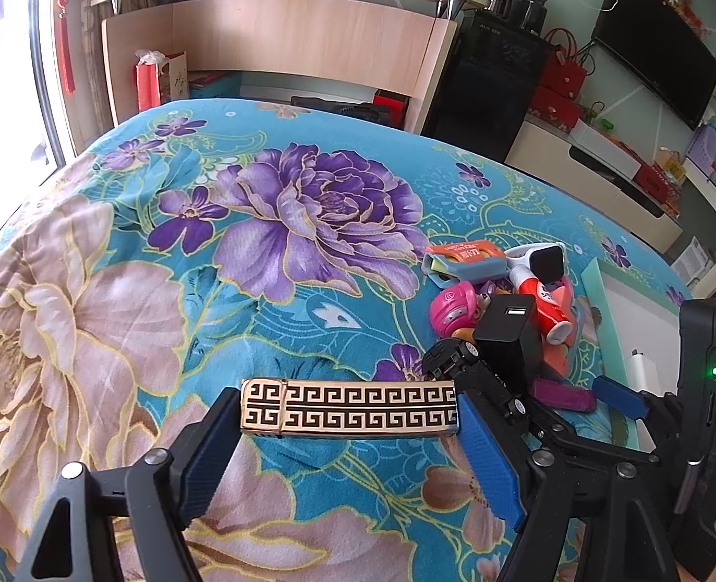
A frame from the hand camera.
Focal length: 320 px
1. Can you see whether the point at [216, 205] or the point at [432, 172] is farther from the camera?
The point at [432, 172].
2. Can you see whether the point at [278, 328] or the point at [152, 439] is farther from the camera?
The point at [278, 328].
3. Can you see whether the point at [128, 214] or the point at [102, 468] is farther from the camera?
The point at [128, 214].
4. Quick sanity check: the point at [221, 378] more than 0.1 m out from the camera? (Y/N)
Y.
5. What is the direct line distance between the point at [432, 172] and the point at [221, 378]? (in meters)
0.297 m.
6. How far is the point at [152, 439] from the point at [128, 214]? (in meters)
0.177 m.
